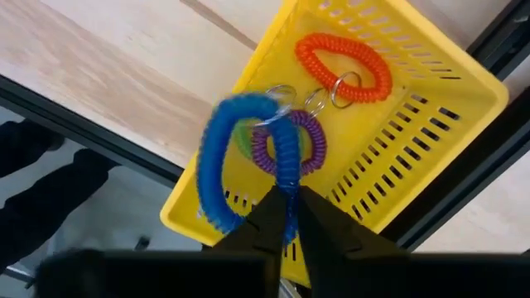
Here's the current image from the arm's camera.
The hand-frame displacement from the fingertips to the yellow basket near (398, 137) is 71 millimetres right, 5 millimetres up and 61 millimetres forward.
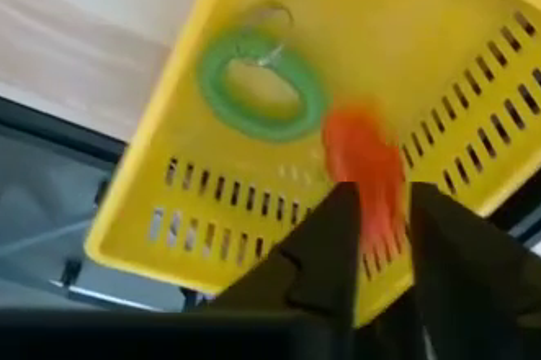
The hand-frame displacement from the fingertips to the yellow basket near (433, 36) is 25 millimetres right, 14 millimetres up and 94 millimetres forward.
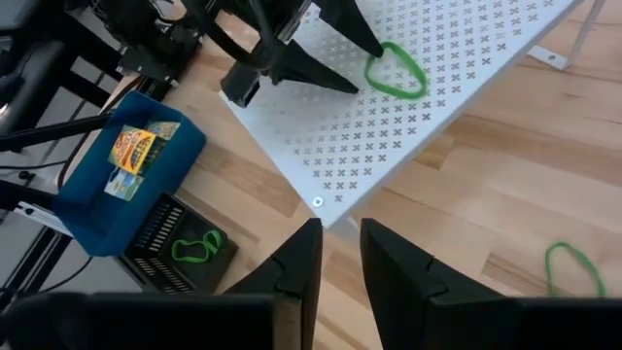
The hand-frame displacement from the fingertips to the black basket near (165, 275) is 222 millimetres left, 239 millimetres down and 283 millimetres forward.
